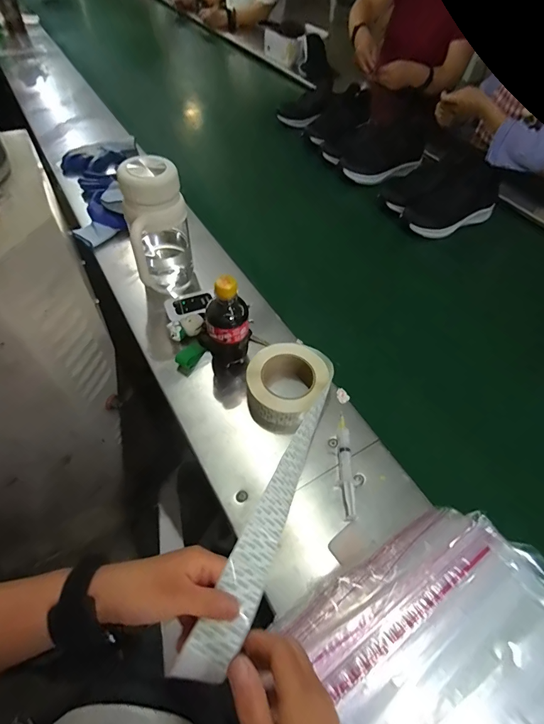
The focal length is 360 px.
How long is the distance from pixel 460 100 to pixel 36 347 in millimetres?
1202

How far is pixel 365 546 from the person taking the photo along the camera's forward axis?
43.3 cm

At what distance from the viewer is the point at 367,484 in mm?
486

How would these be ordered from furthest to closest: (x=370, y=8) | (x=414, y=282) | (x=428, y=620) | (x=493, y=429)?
(x=370, y=8) > (x=414, y=282) > (x=493, y=429) > (x=428, y=620)

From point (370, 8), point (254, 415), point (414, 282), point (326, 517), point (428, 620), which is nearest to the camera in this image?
point (428, 620)

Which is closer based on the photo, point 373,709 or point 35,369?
point 373,709

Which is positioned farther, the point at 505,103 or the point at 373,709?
the point at 505,103

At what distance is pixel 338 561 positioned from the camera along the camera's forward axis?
0.42m

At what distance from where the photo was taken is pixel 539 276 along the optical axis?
31.22 inches

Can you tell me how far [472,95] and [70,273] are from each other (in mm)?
1114

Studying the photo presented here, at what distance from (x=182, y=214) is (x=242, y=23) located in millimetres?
1920

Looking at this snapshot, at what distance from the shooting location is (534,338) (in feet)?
2.42

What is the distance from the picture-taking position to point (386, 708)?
0.32 meters

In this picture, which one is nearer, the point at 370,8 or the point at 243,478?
the point at 243,478

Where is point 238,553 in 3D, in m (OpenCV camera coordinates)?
(-0.031, 0.177, 0.332)

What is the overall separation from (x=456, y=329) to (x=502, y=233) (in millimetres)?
268

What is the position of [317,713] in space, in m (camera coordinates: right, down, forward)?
(0.030, 0.233, 0.237)

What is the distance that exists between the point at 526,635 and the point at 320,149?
1113 mm

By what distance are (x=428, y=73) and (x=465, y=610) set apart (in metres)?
1.49

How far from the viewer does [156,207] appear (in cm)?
54.7

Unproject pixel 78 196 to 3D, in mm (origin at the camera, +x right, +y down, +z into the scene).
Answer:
(-461, -394, 851)

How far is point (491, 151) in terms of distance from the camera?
3.375 feet

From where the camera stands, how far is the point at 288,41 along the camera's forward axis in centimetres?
145.3
